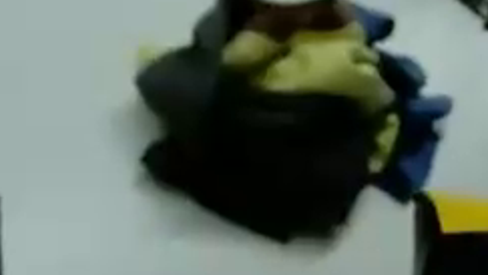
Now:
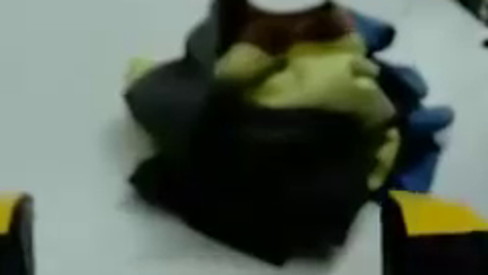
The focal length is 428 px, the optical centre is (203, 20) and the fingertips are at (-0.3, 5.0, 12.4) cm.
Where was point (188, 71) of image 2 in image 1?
[197, 58]
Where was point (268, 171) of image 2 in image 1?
[274, 152]
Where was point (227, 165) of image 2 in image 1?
[236, 146]
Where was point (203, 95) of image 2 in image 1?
[212, 80]
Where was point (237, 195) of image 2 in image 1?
[245, 175]
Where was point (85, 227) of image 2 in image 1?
[94, 208]
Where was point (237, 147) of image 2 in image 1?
[244, 130]
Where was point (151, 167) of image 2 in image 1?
[162, 149]
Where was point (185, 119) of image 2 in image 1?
[194, 103]
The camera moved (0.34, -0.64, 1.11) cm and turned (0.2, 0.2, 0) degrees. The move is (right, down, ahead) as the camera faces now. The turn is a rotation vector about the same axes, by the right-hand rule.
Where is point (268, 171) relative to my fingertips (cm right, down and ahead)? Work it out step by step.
Match in image 1: (274, 152)
Lens distortion: too large to triangulate
Depth by eye ≈ 21.0 cm
Right of the camera ≈ 3.4 cm
Down from the camera ≈ 7.8 cm
From the fingertips = (right, down, depth) − fingertips = (3.4, 7.8, 21.0) − (-0.3, 5.0, 12.4) = (3.7, 2.8, 8.6) cm
Would the fingertips close on that exact spot? no
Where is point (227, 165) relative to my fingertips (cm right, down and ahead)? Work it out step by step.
Match in image 1: (236, 146)
Lens distortion: too large to triangulate
Depth by eye ≈ 21.2 cm
Right of the camera ≈ 1.3 cm
Down from the camera ≈ 7.5 cm
From the fingertips = (right, down, depth) − fingertips = (1.3, 7.5, 21.2) − (-0.3, 5.0, 12.4) = (1.6, 2.5, 8.8) cm
Would the fingertips close on that exact spot? no
